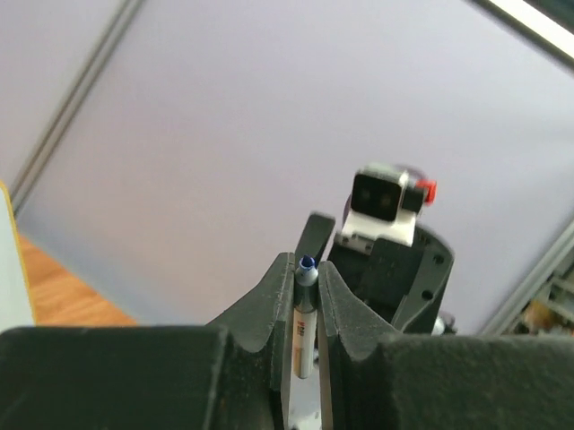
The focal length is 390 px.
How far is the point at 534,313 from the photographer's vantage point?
5007 mm

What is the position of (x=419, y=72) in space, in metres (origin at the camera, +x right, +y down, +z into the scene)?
(0.268, -0.289, 0.769)

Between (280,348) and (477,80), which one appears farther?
(477,80)

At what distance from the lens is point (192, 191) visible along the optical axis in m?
0.865

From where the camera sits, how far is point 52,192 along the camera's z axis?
914 millimetres

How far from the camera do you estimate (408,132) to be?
0.782 meters

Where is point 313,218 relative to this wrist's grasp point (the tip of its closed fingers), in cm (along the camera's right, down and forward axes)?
(1.4, -1.7, 16.7)

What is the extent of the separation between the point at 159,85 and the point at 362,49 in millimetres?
441

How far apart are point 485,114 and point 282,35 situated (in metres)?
0.444

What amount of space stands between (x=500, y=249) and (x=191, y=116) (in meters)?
0.710

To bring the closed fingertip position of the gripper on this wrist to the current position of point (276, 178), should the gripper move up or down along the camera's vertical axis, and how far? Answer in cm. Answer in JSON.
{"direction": "up", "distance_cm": 9.8}

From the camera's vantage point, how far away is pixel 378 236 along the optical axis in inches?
12.35

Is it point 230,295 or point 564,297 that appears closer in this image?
point 230,295

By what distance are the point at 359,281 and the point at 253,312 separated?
8.72 inches

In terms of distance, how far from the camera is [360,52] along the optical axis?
0.784 m

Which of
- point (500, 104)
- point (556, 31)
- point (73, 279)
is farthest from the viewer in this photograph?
point (556, 31)

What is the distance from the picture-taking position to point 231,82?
2.726 ft

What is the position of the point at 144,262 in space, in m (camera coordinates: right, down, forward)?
(-0.322, 0.107, 0.895)

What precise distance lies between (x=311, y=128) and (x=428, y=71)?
10.29 inches

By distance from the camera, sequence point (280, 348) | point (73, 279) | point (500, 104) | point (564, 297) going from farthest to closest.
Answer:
point (564, 297)
point (73, 279)
point (500, 104)
point (280, 348)

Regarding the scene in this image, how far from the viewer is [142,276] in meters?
0.899

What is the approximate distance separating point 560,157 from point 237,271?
709 millimetres

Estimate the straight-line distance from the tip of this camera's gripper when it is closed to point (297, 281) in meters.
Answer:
0.011

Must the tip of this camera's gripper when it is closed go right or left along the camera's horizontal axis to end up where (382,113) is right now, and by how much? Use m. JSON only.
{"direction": "right", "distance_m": 0.189}

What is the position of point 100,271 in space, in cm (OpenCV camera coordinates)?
(-42.9, 13.2, 91.3)

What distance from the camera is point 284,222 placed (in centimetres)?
84.3

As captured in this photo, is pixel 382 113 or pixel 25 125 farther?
pixel 25 125
